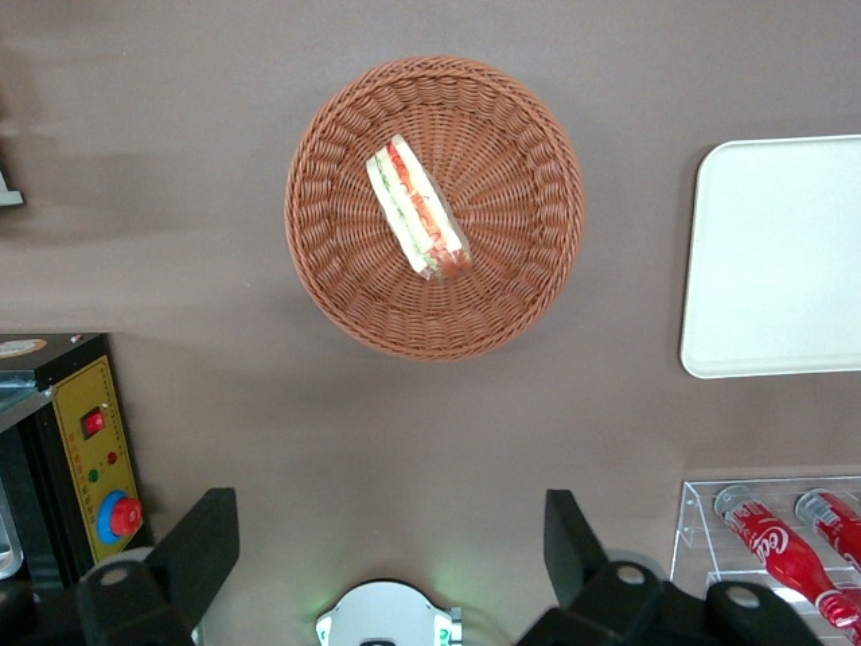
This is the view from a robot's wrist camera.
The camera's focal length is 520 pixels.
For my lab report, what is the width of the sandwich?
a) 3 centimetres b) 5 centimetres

b

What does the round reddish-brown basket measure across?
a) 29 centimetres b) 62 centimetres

a

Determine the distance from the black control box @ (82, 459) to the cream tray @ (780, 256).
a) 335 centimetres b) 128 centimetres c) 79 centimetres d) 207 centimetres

c

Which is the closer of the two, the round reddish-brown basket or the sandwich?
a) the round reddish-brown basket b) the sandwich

b

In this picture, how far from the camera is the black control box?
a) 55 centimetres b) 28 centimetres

a

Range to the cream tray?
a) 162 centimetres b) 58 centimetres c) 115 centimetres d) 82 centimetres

b

